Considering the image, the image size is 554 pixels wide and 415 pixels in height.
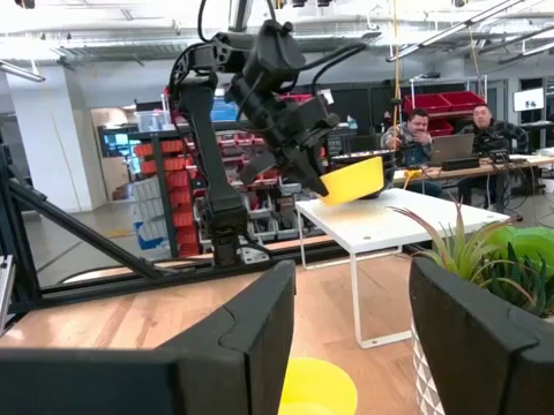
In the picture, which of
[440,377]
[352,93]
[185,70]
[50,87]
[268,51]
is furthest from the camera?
[50,87]

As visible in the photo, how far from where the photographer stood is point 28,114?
482.9cm

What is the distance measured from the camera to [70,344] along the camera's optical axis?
1.849 feet

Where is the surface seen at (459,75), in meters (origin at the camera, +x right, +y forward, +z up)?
(2.472, 4.806, 1.787)

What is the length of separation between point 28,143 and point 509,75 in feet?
20.585

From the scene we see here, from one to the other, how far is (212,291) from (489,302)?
65.4 centimetres

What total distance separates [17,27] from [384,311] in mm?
4727

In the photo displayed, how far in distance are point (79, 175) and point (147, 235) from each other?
2410mm

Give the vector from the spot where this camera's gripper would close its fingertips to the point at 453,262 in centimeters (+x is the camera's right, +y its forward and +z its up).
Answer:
(11.2, 16.3, -2.2)

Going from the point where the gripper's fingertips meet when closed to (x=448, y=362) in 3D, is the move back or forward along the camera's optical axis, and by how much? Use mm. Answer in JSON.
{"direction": "back", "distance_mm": 30}

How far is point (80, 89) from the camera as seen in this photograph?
493.9 centimetres

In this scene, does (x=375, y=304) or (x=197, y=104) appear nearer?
(x=375, y=304)

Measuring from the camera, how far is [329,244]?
32.03 inches

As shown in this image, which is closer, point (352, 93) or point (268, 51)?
point (268, 51)

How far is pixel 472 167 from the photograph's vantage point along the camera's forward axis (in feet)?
8.508

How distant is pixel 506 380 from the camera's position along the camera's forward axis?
57 mm

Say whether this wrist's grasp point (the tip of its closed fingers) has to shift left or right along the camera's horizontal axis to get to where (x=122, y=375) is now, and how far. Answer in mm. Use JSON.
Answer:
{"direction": "left", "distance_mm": 36}

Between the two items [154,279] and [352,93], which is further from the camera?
[352,93]

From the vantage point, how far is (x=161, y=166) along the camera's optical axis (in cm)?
273.0

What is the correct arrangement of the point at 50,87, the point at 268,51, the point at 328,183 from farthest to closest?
1. the point at 50,87
2. the point at 328,183
3. the point at 268,51

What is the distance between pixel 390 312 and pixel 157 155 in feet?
8.084

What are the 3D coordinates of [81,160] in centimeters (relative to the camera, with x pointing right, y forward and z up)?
(-245.3, 495.5, 59.0)

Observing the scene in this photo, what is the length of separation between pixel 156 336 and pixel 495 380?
22.01 inches

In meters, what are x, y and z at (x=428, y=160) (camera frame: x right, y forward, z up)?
(1.151, 2.724, 0.354)

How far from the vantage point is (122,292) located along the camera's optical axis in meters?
0.732

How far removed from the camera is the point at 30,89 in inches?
189.13

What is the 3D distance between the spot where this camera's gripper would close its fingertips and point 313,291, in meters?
0.544
